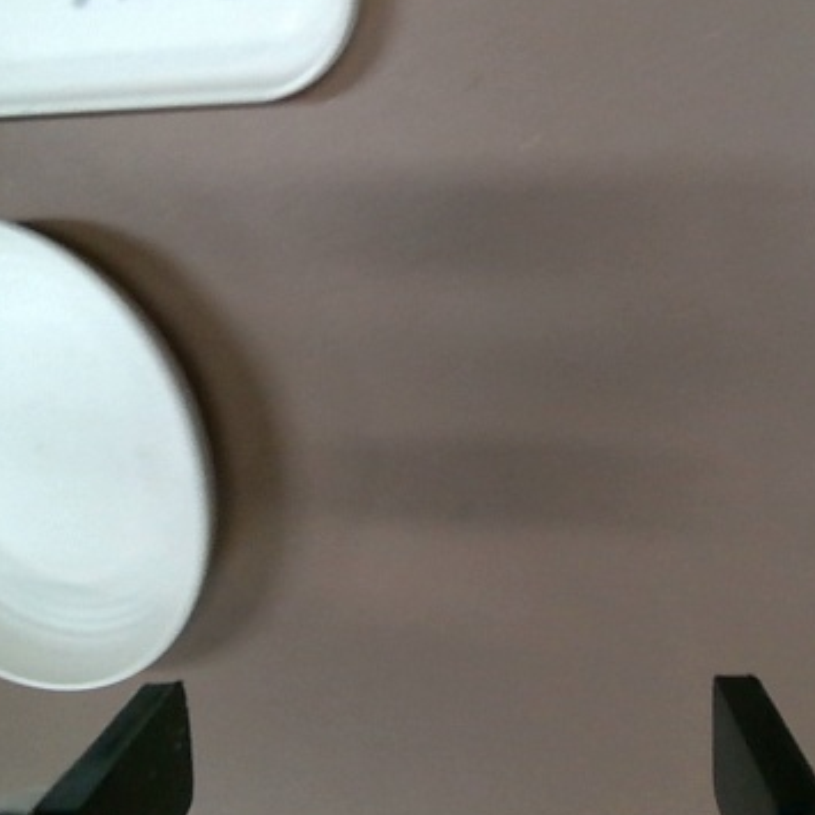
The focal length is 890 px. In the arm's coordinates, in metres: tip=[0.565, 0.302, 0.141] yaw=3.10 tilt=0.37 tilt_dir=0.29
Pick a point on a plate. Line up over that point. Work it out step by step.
Plate: at (12, 448)
Where the gripper would land: (617, 461)
Error right in the picture ≈ -0.256 m
Error up in the picture ≈ -0.021 m
Picture right, in the arm's axes = (cos(yaw), sin(yaw)) = (cos(3.10), sin(3.10)) = (-0.999, 0.042)
Picture up, in the arm's axes = (-sin(yaw), cos(yaw)) = (-0.042, -0.999)
Move = error right * picture right + error up * picture up = -0.256 * (-0.999, 0.042) + (-0.021) * (-0.042, -0.999) = (0.257, 0.010) m
New position = tip + move = (0.565, 0.302) + (0.257, 0.010) = (0.822, 0.312) m
Length of the move = sqrt(0.257^2 + 0.010^2) = 0.257 m
Lined up to begin with (within 0.02 m)? 0.257 >= 0.02, so no
